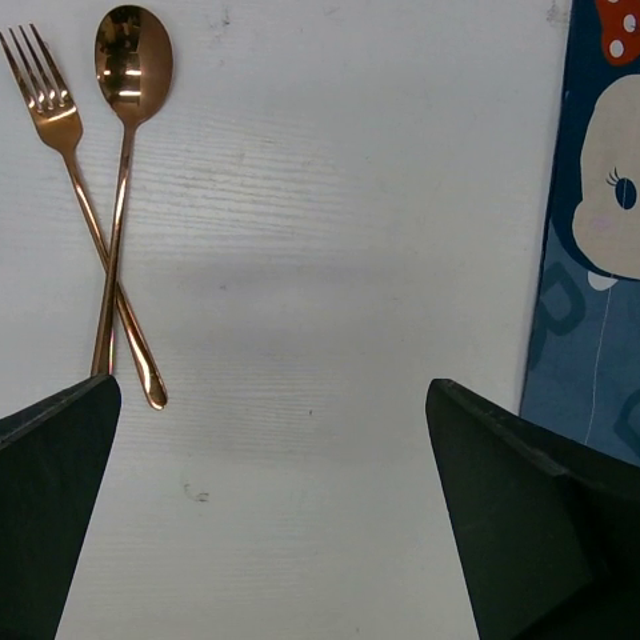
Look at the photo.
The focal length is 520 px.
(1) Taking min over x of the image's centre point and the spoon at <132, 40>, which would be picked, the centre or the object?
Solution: the object
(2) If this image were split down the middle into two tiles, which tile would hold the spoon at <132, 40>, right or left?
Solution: left
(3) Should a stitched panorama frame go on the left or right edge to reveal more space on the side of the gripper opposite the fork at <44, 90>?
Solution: right
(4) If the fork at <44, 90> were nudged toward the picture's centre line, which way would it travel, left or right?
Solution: right
